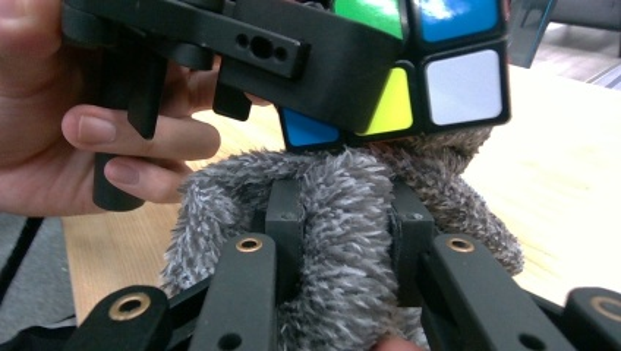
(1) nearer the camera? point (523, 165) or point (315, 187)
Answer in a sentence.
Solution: I'd say point (315, 187).
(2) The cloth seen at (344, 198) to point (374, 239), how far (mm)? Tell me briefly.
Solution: Around 12mm, point to point.
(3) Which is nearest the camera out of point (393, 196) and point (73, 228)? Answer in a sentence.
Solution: The nearer one is point (393, 196).
